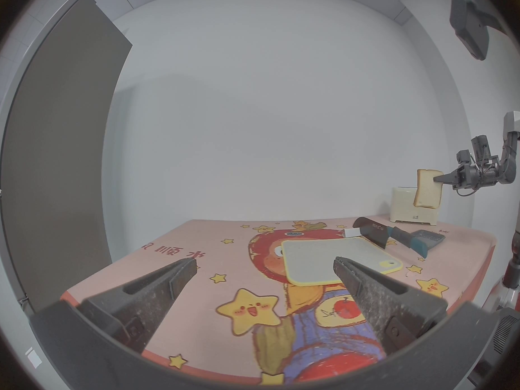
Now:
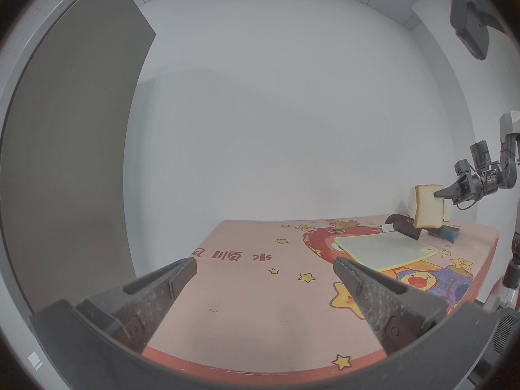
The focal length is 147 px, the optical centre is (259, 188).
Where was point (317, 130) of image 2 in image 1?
[285, 128]
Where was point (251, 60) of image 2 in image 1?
[221, 62]
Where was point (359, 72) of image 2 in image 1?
[336, 66]
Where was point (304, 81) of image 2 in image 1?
[273, 79]
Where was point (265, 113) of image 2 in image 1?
[231, 114]
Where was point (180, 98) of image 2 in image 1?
[155, 104]
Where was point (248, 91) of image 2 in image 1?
[216, 93]
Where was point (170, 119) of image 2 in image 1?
[146, 124]
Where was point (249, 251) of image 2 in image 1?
[190, 248]
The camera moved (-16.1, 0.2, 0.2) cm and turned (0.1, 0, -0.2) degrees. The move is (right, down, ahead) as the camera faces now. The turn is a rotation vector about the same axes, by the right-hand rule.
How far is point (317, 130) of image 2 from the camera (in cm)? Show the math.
Match in image 1: (285, 128)
Lens distortion: too large to triangulate
Estimated depth ≈ 64.8 cm
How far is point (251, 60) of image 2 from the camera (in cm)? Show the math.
Match in image 1: (221, 62)
Lens distortion: too large to triangulate
Estimated depth ≈ 62.6 cm
